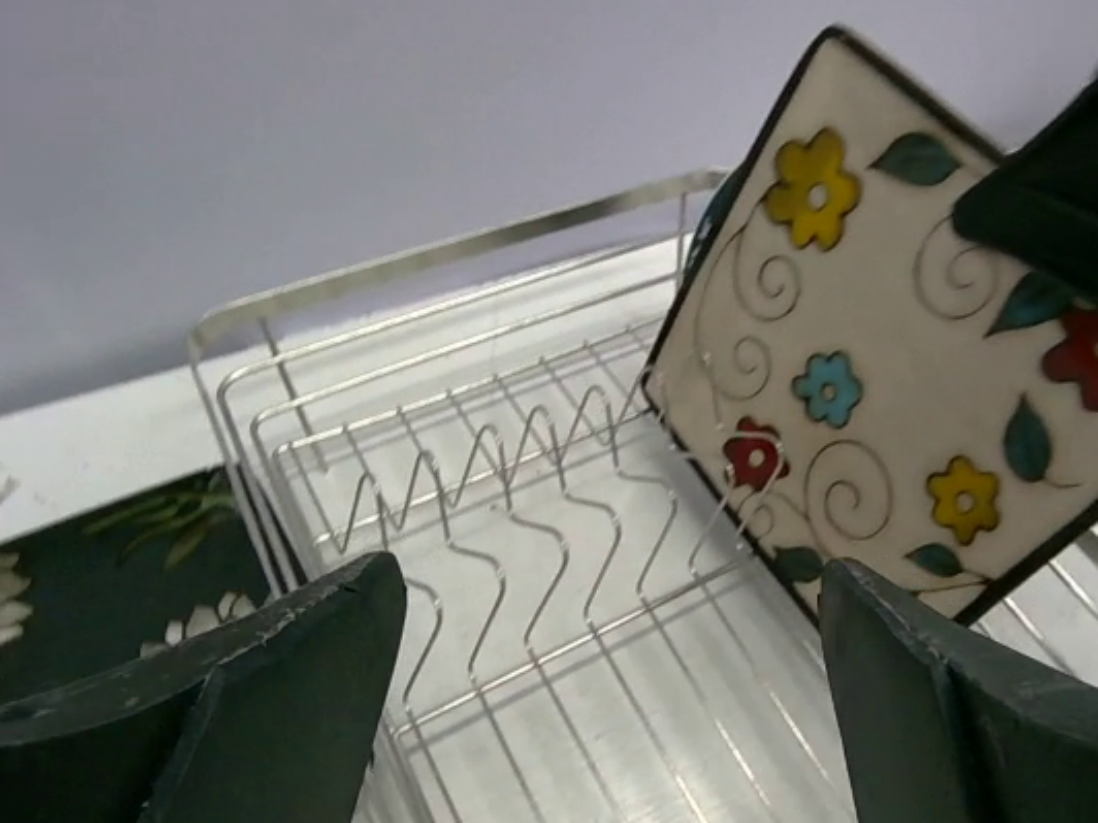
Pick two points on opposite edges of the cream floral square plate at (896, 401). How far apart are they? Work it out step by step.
Actual size ≈ 21.7 cm
Edges: (714, 222), (1084, 528)
Apparent size = √((1084 − 714)² + (528 − 222)²) = 480 px
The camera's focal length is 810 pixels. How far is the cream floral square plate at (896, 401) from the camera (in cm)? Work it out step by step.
Depth = focal length × actual size ÷ apparent size = 810 × 21.7 ÷ 480 = 36.6 cm
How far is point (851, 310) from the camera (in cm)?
35.2
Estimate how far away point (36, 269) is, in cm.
40.7
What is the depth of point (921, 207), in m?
0.314
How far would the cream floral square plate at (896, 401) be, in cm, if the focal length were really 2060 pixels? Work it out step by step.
Depth = focal length × actual size ÷ apparent size = 2060 × 21.7 ÷ 480 = 93.1 cm
